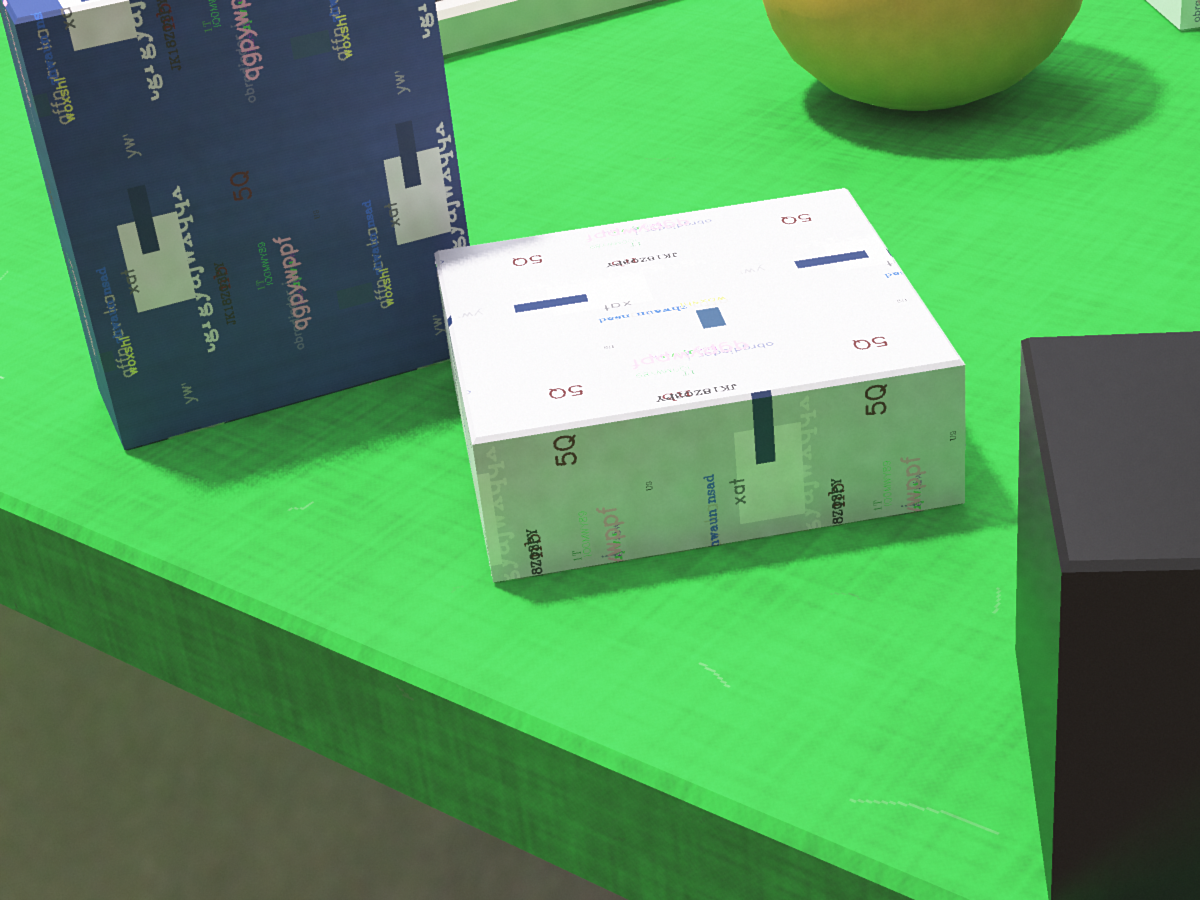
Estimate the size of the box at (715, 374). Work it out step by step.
Real size ≈ 8.2 cm
Edge pixels: (461, 418), (945, 336)
Size in the image = √((945 - 461)² + (418 - 336)²) = 491 px
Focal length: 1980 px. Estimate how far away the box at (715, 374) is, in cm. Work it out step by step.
Distance = focal length · real size / size in the image = 1980 · 8.2 / 491 = 33.1 cm
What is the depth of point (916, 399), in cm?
32.5
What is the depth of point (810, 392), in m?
0.321
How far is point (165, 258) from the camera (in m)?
0.365
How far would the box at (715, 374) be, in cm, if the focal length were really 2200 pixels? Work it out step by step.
Distance = focal length · real size / size in the image = 2200 · 8.2 / 491 = 36.7 cm
